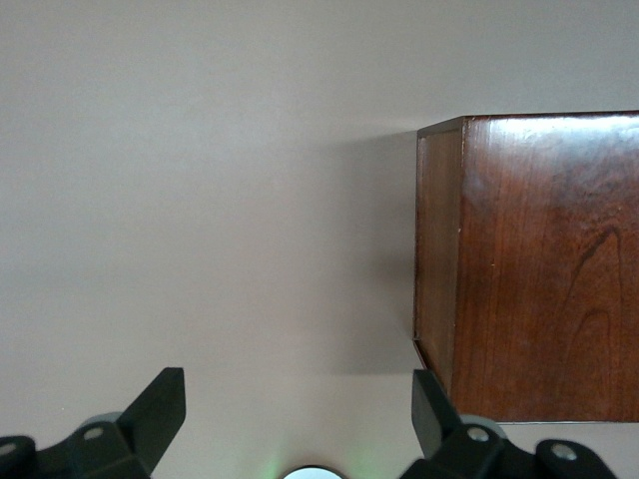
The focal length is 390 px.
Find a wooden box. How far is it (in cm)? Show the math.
Position in the image: (526, 268)
Endpoints: (526, 115), (526, 420)
Apparent size = 420 - 115 = 305 px
Real size ≈ 33.8 cm
Depth = focal length × real size / apparent size = 390 × 33.8 / 305 = 43.2 cm
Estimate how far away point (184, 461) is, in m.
0.716
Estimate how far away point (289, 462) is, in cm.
71.1
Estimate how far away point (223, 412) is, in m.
0.692
